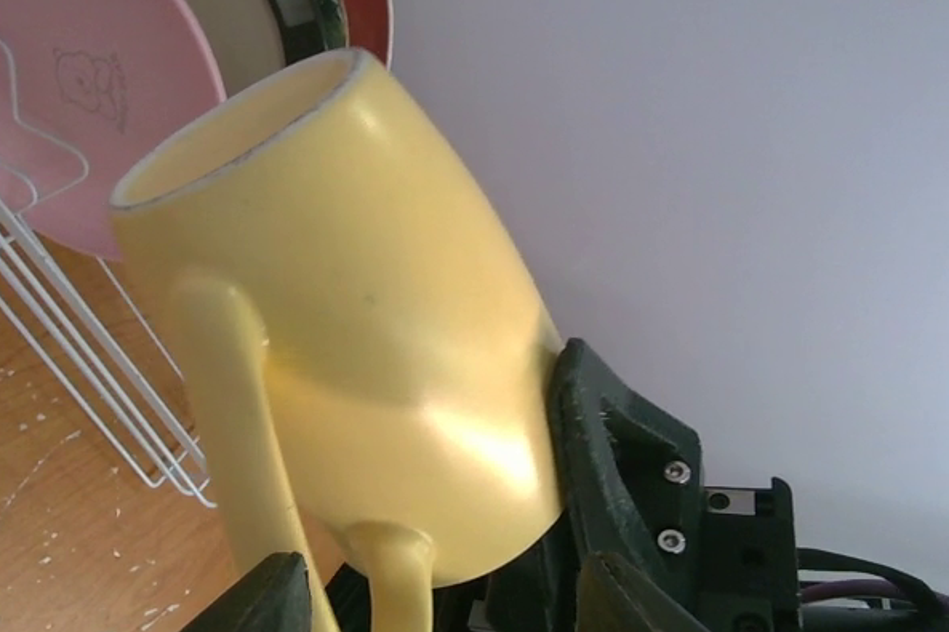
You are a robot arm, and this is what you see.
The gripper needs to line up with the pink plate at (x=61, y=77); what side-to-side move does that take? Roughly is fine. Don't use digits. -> Left: twenty-one centimetres
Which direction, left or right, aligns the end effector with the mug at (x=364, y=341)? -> Left
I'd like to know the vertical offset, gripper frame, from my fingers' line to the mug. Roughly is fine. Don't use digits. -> Up: three centimetres
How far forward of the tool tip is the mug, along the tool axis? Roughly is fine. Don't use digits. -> Three centimetres
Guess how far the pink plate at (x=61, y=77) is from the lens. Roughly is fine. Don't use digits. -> Thirty-four centimetres
